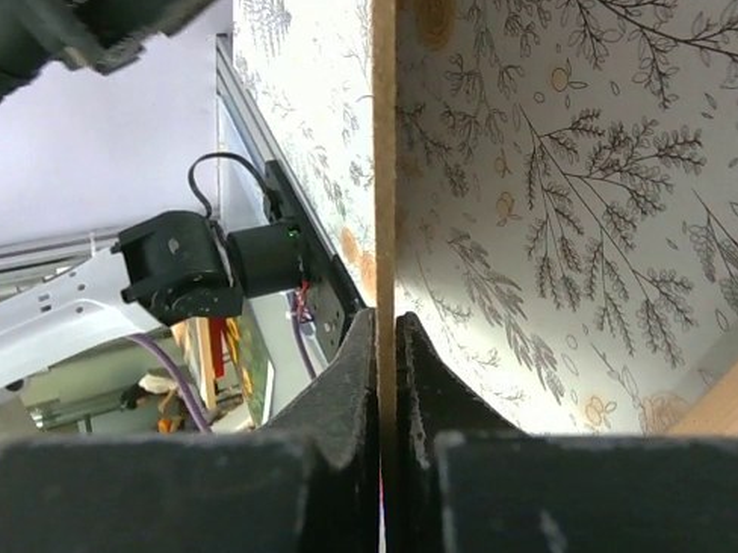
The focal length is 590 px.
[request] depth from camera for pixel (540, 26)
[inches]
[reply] 9.0 in.
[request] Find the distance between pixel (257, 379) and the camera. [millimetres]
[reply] Close to 891 mm.
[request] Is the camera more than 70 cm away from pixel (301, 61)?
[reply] no
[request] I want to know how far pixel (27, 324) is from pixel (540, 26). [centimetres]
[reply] Around 42.1 cm.
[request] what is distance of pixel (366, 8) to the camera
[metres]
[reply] 0.354 m or so.
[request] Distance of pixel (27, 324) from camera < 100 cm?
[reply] yes
